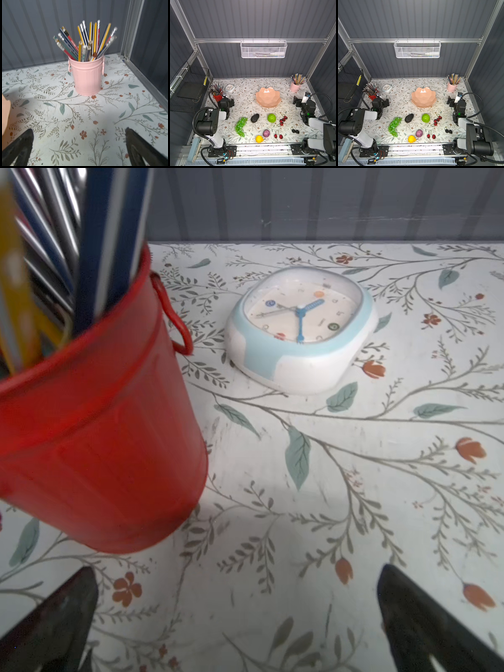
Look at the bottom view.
Q1. quick check: the small clock at pixel column 301, row 330 left or right of the tool tip
Answer in a sentence.
A1. The answer is right.

Q2. up or down in the cam view to aim at the small clock at pixel column 301, row 330
Answer in a sentence.
A2. Go up.

Q3. right shift needed to reach the red pencil cup at pixel column 77, row 437?
A3. no

Q4. Still short of the small clock at pixel column 301, row 330 after the jaws advance 9 centimetres straight ahead?
A4. yes

Q5. What's the forward offset of the red pencil cup at pixel column 77, row 437 from the fingertips along the tool axis? In centimeters, please. Tell me briefly.
A5. About 1.0 centimetres along the axis.

